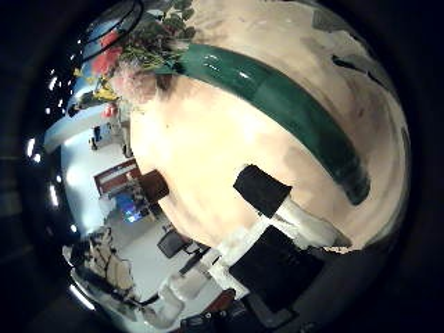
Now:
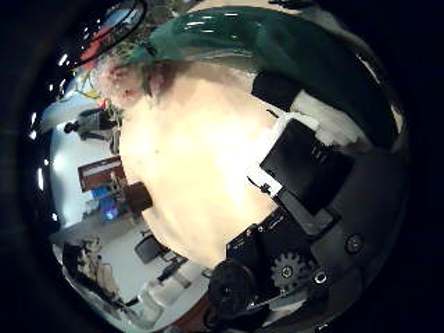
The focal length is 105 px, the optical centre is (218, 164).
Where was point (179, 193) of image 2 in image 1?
[195, 167]
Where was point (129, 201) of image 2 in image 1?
[146, 193]
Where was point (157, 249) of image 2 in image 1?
[179, 242]
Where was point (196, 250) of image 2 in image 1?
[218, 235]
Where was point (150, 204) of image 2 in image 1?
[167, 192]
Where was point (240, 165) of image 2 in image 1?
hidden
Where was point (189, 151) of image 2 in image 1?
[201, 113]
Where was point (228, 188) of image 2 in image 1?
[251, 141]
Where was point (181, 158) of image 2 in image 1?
[193, 125]
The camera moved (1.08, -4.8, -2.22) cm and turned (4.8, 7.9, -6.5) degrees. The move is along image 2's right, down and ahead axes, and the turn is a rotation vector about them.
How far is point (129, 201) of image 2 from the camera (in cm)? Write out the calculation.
Same point in image 1: (146, 193)
Lens distortion: too large to triangulate
Estimated depth ≈ 28.2 cm
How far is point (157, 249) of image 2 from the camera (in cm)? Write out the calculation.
Same point in image 1: (179, 242)
Lens distortion: too large to triangulate
Estimated depth ≈ 145.1 cm
